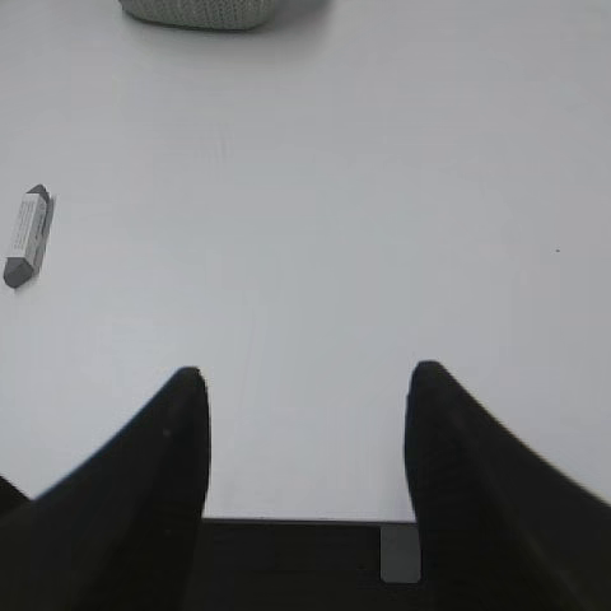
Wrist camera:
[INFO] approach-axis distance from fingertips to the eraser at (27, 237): 24.3 cm.
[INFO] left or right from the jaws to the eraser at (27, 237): Left.
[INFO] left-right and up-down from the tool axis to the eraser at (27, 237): 15.8 cm to the left, 5.2 cm down.
